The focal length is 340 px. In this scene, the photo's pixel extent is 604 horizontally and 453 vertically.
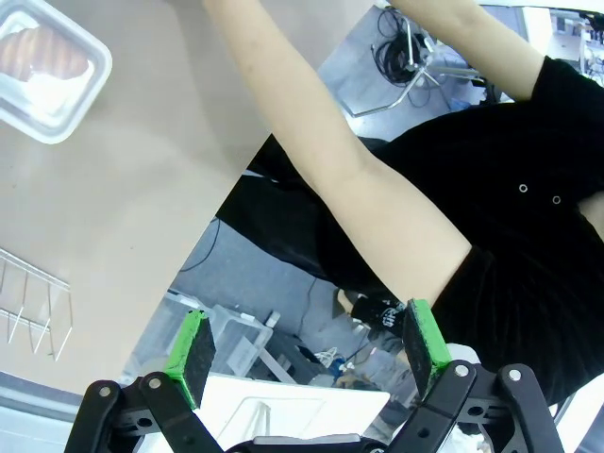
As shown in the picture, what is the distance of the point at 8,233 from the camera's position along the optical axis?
34.4 cm

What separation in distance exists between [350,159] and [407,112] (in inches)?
87.83

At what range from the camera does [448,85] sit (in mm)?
2523

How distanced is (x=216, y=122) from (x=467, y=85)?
2905 millimetres

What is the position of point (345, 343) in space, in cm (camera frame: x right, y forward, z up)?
(36.8, 279.3, -93.5)

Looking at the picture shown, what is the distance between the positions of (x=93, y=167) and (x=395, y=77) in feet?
6.786

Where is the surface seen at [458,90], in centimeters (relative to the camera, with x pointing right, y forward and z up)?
(136.6, 262.3, 125.6)

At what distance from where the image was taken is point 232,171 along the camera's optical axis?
553 mm

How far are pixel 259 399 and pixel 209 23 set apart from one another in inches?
33.50

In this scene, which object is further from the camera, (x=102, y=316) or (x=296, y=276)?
(x=296, y=276)

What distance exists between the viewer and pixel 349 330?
2.762 m

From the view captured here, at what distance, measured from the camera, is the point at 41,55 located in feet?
0.881

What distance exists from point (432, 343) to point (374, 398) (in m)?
1.483

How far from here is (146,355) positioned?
150.3cm

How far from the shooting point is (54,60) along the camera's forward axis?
28.5 cm

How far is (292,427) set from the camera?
1.007 metres

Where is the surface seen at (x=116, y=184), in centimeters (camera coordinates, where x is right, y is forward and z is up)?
(-26.2, 43.4, 6.9)

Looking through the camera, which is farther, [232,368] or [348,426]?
[232,368]

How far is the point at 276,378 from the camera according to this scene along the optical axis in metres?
1.990

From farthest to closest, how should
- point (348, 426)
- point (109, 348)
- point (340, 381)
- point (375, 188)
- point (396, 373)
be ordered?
point (396, 373) > point (340, 381) > point (348, 426) > point (109, 348) > point (375, 188)

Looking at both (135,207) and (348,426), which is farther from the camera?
(348,426)

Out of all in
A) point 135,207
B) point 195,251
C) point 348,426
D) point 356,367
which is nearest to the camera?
point 135,207

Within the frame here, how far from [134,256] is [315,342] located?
7.176 feet
